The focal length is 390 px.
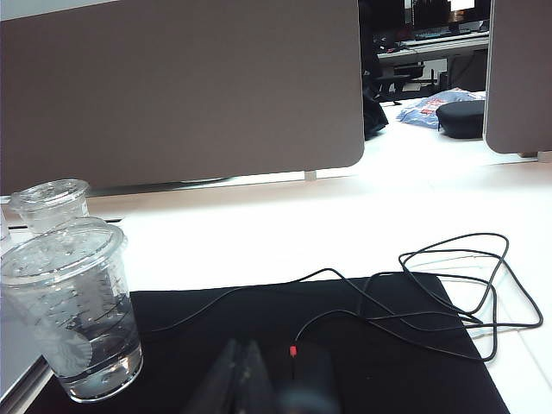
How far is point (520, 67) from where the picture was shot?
1.973 feet

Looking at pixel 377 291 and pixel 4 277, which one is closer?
pixel 4 277

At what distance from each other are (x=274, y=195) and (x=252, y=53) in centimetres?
23.7

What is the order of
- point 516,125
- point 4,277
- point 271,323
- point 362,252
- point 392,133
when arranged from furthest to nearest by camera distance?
point 392,133
point 516,125
point 362,252
point 271,323
point 4,277

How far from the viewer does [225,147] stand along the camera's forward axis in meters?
0.724

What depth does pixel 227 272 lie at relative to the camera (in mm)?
473

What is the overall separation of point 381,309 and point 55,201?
1.309ft

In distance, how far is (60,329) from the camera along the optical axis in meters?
0.279

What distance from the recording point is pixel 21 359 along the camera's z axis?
34.8cm

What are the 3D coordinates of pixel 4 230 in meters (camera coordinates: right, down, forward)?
(-0.382, 0.034, 0.543)

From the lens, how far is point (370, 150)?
859mm

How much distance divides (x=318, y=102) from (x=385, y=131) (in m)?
0.383

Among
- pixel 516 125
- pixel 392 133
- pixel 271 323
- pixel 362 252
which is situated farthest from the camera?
pixel 392 133

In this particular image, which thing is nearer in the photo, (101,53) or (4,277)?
(4,277)

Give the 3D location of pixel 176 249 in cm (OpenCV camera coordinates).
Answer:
(-14.6, 6.1, 54.9)

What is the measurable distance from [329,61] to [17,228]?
61.9 cm

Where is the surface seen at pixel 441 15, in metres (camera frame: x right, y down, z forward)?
(1.439, -1.706, 3.542)

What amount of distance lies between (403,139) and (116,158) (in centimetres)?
61.9

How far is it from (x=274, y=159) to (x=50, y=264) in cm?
48.6

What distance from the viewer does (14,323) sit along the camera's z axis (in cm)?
39.9

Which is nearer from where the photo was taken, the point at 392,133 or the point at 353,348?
the point at 353,348

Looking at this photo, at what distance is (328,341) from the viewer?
1.116 feet

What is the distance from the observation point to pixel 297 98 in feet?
2.187
